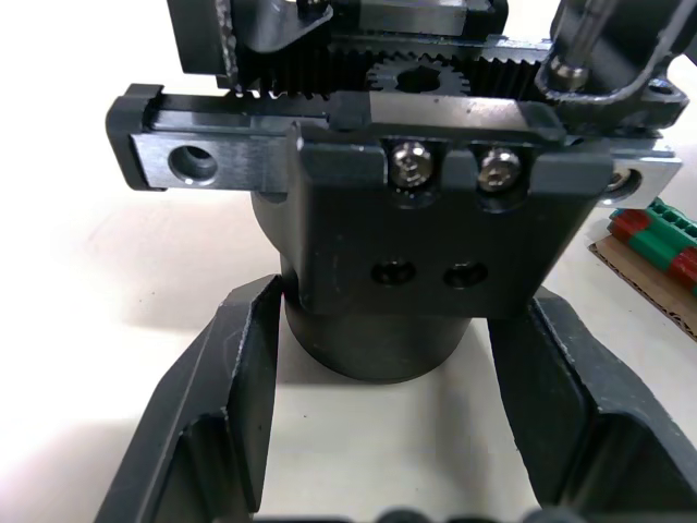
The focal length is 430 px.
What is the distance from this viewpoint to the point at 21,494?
7.7 cm

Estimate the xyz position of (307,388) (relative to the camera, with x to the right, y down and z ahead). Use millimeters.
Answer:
(-9, 29, 95)

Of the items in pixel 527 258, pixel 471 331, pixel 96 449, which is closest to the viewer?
pixel 527 258

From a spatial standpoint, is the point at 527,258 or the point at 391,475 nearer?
the point at 527,258

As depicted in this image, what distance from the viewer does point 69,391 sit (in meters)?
0.090

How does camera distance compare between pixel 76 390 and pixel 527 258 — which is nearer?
pixel 527 258

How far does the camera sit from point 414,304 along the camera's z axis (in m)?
0.064

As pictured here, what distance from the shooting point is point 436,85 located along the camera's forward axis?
0.067 meters

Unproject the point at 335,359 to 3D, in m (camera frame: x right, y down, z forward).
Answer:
(-0.002, 0.020, 0.088)

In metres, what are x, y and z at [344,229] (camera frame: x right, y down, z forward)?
(0.000, -0.004, 0.054)

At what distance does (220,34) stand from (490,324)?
0.068 meters

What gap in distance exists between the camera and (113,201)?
12.9cm

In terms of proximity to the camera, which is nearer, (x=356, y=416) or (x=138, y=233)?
(x=356, y=416)

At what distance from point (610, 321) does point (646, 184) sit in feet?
0.218

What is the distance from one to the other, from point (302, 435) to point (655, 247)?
110mm

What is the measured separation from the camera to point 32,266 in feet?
0.364

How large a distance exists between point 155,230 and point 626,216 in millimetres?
140

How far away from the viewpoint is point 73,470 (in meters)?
0.080

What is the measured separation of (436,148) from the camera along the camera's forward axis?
0.051m

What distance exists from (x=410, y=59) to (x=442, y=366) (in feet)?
0.223

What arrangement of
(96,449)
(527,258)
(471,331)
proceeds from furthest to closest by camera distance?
(471,331) > (96,449) > (527,258)

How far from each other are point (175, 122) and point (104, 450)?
66mm

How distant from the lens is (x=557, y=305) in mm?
73
